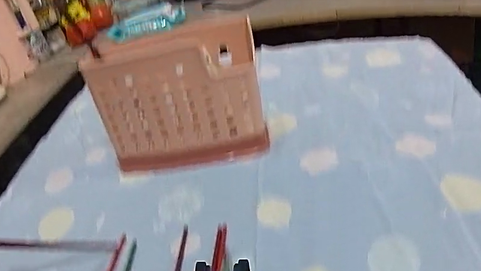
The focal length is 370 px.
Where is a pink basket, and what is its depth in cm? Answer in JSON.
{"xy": [176, 96], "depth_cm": 38.4}
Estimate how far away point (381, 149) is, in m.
0.39
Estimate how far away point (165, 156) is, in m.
0.43
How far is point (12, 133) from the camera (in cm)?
57.8
